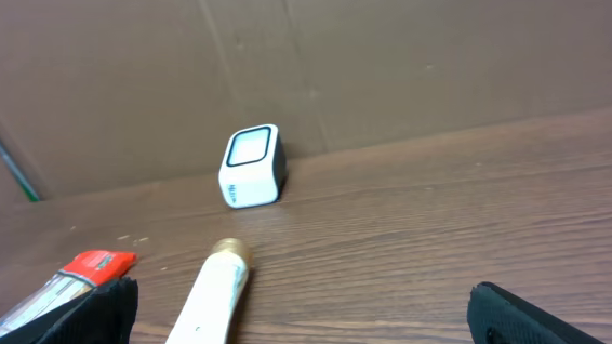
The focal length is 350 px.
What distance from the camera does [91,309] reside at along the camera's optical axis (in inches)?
3.00

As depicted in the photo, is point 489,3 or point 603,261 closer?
point 603,261

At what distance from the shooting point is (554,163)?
432 mm

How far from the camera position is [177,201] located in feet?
2.16

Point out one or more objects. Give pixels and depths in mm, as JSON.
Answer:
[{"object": "tube", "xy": [209, 307], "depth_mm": 321}, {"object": "brown cardboard wall", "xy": [394, 51], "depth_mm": 565}]

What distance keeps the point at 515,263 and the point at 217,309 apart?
27.2cm

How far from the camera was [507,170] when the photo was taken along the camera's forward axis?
0.45m

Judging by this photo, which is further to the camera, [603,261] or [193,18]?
[193,18]

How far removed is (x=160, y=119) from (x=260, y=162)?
1.061ft

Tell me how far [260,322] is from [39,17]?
75.6cm

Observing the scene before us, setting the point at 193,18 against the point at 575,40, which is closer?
the point at 575,40

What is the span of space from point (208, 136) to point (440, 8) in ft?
1.60

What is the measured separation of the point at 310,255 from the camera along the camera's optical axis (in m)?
0.41

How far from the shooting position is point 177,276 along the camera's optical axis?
1.457ft

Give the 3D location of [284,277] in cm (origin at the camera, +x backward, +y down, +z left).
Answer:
(-38.6, 11.6, 2.3)

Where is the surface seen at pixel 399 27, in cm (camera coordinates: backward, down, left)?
(-54.6, -22.6, -14.6)

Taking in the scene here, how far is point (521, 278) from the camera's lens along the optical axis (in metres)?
0.30

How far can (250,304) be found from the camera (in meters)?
0.36
